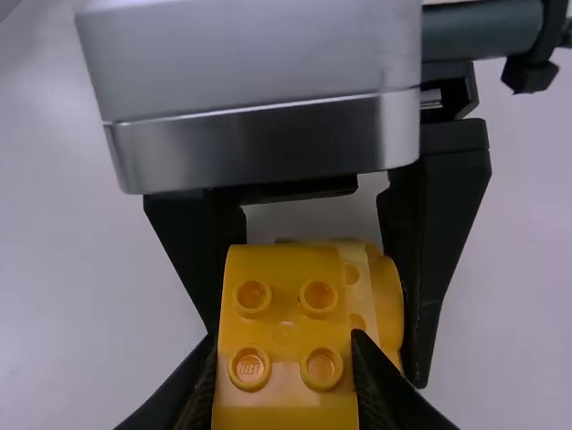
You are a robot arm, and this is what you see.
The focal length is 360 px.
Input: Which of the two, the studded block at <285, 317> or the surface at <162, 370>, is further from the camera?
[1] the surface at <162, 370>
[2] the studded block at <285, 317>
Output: 1
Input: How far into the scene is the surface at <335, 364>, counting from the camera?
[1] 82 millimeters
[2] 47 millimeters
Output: 1
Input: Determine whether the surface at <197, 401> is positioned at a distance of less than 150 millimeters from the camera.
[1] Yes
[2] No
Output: 1
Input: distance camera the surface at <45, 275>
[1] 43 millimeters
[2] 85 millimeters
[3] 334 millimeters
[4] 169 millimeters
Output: 4
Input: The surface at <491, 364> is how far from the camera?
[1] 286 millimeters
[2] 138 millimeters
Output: 2
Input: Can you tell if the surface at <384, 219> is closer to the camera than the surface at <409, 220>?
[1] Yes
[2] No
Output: 2
